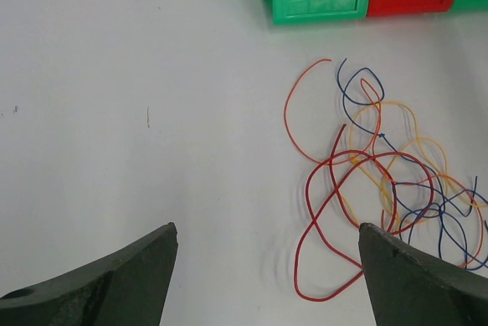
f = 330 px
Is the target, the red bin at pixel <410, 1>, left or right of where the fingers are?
right
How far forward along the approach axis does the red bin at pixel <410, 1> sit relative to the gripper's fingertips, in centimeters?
36.6 centimeters
